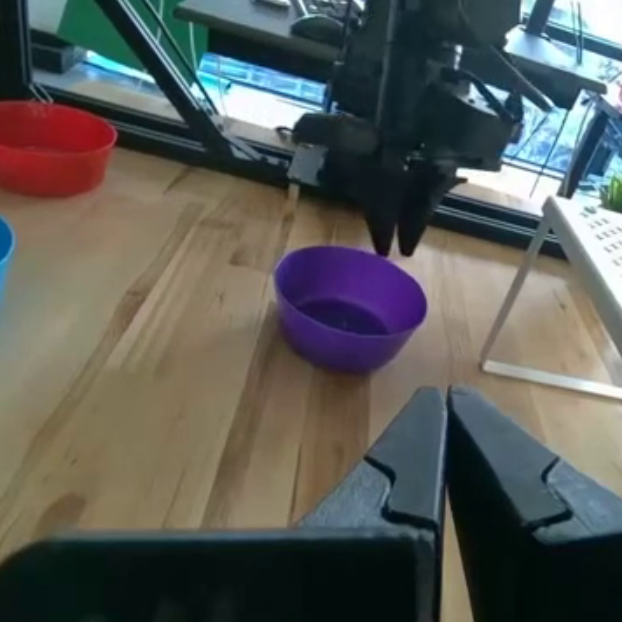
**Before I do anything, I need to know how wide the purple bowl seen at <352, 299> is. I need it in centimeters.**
11.4 cm

